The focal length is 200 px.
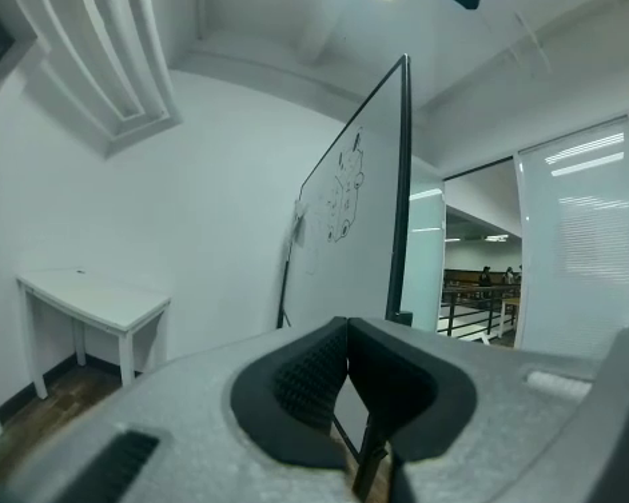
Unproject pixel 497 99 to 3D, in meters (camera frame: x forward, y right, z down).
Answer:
(1.322, 2.067, -1.707)

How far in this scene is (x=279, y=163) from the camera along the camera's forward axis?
155.8 cm

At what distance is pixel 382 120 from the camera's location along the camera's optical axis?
1.292 feet

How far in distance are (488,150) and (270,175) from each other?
2310 millimetres

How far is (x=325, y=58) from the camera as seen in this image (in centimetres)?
174.2

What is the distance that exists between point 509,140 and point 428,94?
1.31 m

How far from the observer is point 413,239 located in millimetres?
1916

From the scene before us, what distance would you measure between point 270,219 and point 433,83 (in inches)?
104.44

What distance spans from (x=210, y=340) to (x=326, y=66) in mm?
2965

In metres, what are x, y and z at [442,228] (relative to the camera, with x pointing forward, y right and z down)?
(2.053, 1.491, -0.234)

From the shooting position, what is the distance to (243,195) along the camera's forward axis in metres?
1.49

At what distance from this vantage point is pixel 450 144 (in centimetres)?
200.0

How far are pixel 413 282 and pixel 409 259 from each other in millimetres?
243

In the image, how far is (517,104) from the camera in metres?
1.12

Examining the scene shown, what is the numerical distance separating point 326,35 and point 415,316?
10.096ft

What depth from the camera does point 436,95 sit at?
1925 mm

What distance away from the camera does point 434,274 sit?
2.00m

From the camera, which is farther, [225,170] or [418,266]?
[418,266]

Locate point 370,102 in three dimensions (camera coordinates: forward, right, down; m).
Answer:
(0.473, 0.153, -0.435)

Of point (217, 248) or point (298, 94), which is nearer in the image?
point (217, 248)

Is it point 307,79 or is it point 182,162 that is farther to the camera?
point 307,79
